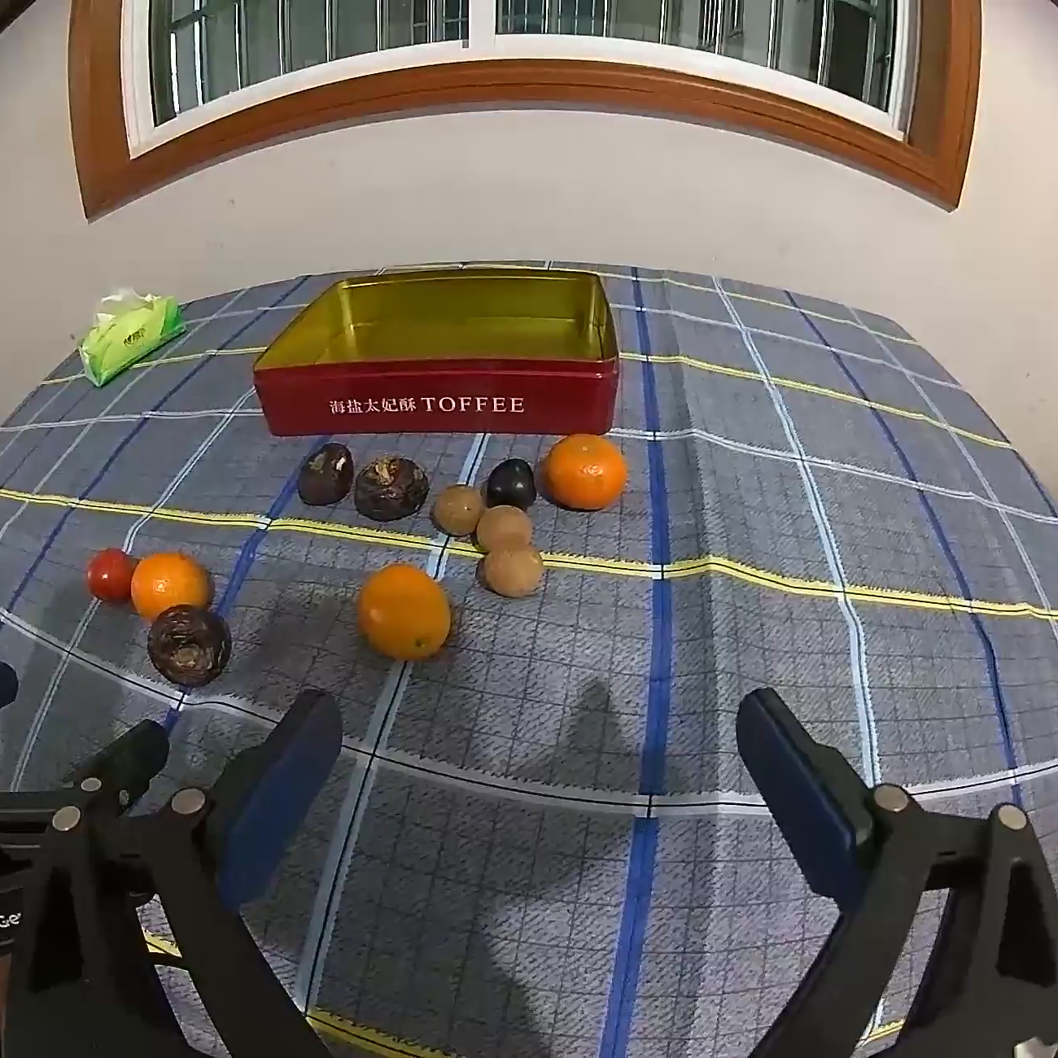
Prompt: The wrinkled dark fruit near (391, 487) width (millimetres)?
Response: About 39 mm.

Prompt: Which lies at the greater depth: the wrinkled dark fruit near (391, 487) or the tangerine near (166, 582)?
Response: The wrinkled dark fruit.

